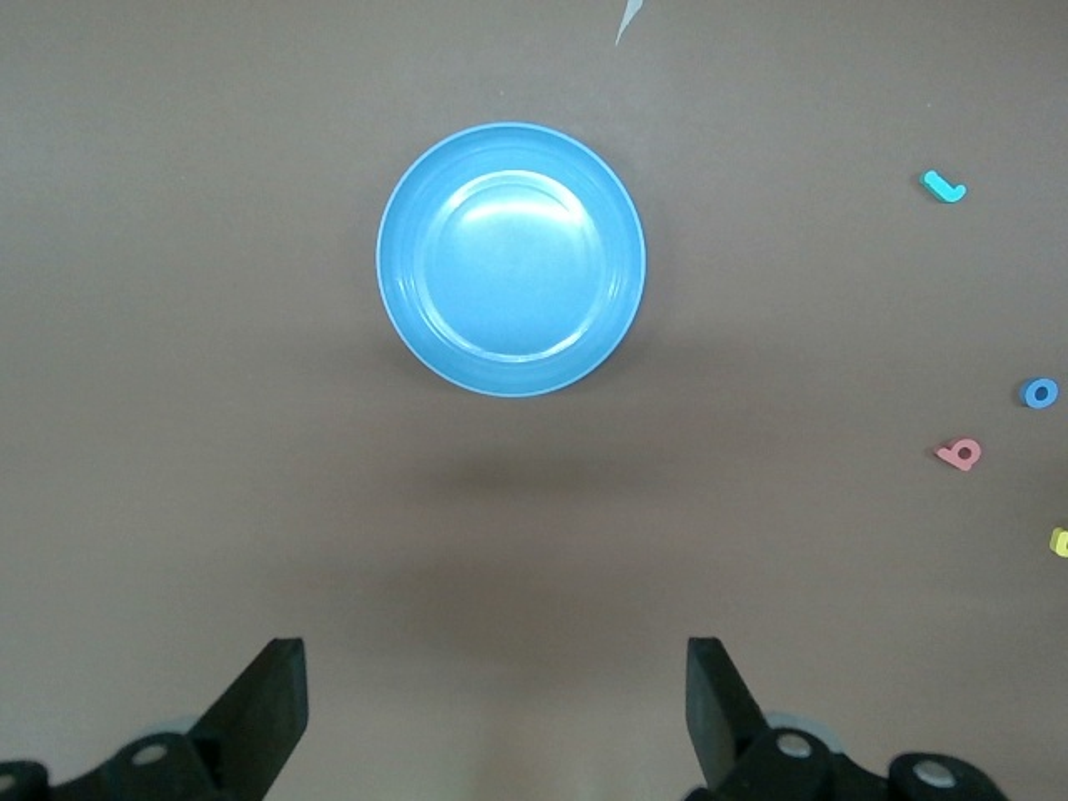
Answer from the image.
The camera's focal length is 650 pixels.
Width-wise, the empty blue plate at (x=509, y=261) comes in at 19.8 cm.
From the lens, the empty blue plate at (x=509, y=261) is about 49.2 cm away.
